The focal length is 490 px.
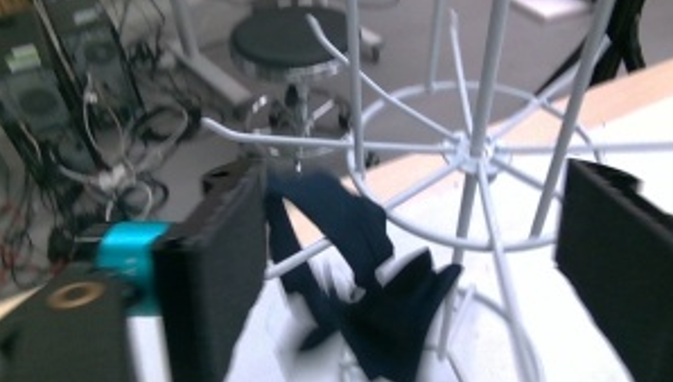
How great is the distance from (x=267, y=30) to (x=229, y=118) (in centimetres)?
51.3

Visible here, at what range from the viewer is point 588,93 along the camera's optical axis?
0.592 m

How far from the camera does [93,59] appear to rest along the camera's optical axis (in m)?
1.452

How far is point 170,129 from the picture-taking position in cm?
158.8

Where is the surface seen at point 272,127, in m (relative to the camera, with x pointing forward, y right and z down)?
(1.493, -0.192, -0.193)

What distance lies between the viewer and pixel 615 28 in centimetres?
132.0

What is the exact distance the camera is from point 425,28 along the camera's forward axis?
2045 millimetres

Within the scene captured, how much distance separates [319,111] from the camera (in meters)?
1.462

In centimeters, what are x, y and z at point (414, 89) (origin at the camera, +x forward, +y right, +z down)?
(173.3, 28.1, -36.6)

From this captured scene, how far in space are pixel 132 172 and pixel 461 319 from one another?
4.176ft

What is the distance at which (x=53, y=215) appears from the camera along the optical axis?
1.352 m

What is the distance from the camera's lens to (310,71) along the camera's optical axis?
43.25 inches

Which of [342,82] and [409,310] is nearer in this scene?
[409,310]

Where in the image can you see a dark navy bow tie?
(373, 290)

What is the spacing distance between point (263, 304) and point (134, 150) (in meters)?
1.280

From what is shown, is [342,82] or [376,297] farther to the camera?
[342,82]

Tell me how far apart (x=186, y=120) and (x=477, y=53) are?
1.127 metres

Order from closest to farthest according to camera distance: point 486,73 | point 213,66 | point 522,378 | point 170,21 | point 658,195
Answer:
point 486,73, point 522,378, point 658,195, point 213,66, point 170,21
